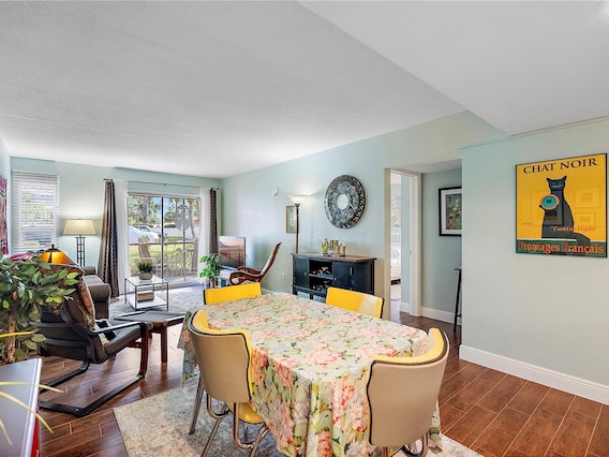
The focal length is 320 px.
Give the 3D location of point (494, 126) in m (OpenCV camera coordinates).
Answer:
(1.63, -0.88, 2.74)

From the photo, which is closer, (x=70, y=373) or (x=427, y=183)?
(x=70, y=373)

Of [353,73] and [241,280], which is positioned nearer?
[353,73]

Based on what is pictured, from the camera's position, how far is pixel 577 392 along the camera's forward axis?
100 inches

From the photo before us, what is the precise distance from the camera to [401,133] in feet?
12.4

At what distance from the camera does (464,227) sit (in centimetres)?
326

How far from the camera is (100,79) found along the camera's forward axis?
2523 mm

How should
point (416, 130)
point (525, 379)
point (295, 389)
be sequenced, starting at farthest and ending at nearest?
point (416, 130) → point (525, 379) → point (295, 389)

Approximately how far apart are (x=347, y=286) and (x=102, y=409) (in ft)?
8.78

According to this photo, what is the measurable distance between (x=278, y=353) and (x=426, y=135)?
9.83 feet

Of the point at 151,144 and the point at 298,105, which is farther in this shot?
the point at 151,144

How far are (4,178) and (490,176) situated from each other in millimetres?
5864

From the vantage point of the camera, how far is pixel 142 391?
8.54ft

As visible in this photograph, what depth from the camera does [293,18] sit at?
5.80 ft

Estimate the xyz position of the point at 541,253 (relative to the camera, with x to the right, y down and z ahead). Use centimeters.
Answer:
(203, 22, 273)

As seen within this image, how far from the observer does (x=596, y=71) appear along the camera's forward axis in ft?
5.82

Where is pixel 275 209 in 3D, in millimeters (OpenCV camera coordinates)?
(-555, -350, 5945)

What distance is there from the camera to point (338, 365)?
4.46 ft

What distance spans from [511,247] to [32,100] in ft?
15.1

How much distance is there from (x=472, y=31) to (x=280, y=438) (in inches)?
77.5

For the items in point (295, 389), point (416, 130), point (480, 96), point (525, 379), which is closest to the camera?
point (295, 389)

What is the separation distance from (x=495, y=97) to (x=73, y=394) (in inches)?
151

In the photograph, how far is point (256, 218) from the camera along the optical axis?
6466mm
